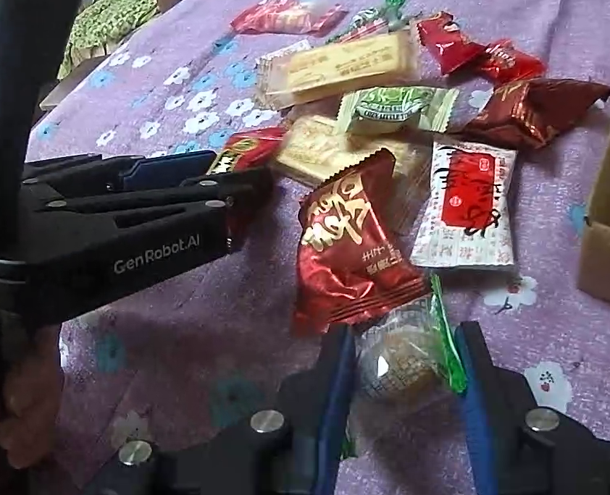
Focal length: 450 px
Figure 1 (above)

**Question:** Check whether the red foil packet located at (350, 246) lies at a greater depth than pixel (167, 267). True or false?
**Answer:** True.

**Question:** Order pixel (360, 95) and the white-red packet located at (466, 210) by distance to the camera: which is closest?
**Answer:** The white-red packet located at (466, 210).

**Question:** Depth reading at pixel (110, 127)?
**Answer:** Roughly 13.1 in.

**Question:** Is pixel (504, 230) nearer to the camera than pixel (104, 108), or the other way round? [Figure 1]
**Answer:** Pixel (504, 230).

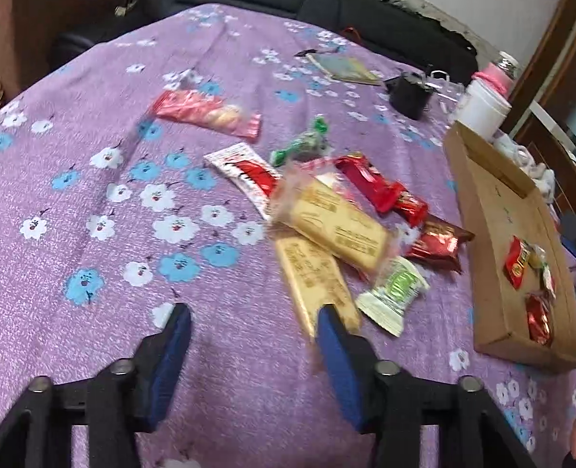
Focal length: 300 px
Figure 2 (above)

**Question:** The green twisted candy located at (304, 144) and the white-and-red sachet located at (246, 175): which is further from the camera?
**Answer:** The green twisted candy.

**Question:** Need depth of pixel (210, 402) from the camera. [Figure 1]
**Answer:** Roughly 6.5 in.

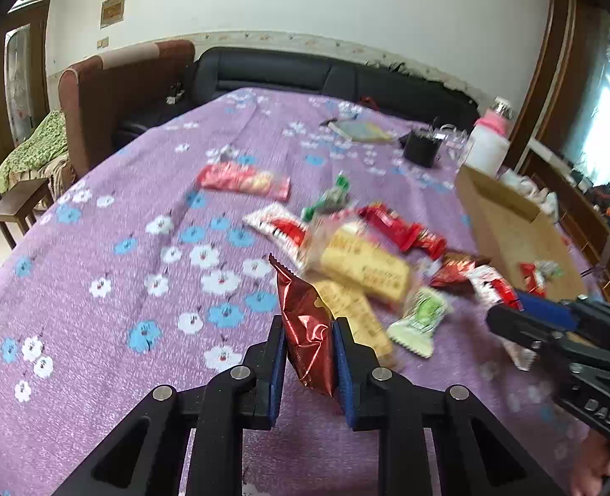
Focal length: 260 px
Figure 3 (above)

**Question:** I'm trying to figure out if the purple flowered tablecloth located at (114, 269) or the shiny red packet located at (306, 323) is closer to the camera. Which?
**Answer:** The shiny red packet.

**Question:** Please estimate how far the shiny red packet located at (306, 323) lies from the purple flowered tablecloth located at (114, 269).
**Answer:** Roughly 6.3 in.

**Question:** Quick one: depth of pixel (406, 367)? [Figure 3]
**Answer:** Roughly 5.8 in.

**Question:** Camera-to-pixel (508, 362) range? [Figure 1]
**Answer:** Roughly 5.3 in.

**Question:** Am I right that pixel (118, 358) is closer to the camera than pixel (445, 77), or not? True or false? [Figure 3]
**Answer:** True.

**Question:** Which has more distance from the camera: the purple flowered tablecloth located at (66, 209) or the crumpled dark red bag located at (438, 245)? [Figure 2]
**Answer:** The crumpled dark red bag.

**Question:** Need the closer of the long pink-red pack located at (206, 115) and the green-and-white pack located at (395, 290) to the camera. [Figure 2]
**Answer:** The green-and-white pack.

